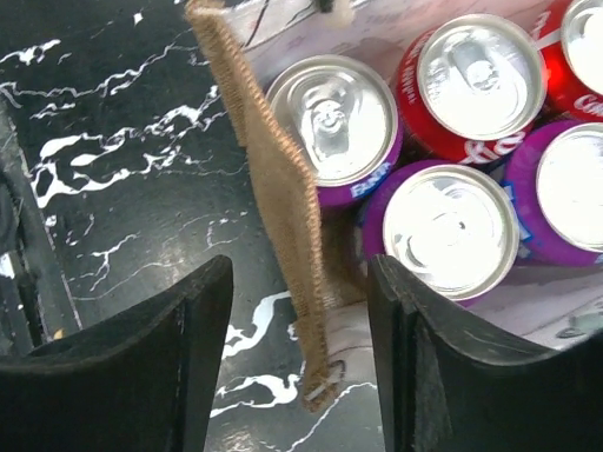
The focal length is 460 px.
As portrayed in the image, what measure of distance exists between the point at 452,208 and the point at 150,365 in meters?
0.134

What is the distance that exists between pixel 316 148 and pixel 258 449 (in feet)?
0.644

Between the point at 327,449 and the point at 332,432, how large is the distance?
0.010 meters

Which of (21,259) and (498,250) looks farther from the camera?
(21,259)

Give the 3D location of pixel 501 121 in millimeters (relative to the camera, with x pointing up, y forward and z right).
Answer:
(43, 184, 82)

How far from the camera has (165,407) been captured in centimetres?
9.1

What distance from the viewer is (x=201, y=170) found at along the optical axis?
297mm

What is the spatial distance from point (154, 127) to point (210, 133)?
3.5 cm

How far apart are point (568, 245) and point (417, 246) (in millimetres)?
64

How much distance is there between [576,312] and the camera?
0.536ft

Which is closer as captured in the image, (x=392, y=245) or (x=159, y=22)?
(x=392, y=245)

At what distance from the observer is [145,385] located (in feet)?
0.263

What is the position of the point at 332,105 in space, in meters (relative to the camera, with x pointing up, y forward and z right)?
(0.048, 0.181, 0.012)

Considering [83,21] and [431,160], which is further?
[83,21]

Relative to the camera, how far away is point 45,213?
0.293 m

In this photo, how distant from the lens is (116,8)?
305 millimetres

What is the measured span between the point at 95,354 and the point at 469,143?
0.163 meters

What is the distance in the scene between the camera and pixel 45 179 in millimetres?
295

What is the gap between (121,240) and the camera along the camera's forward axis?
0.293 m

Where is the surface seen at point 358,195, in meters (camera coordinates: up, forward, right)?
(0.013, 0.193, 0.024)

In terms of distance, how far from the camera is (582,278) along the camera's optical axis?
0.189m
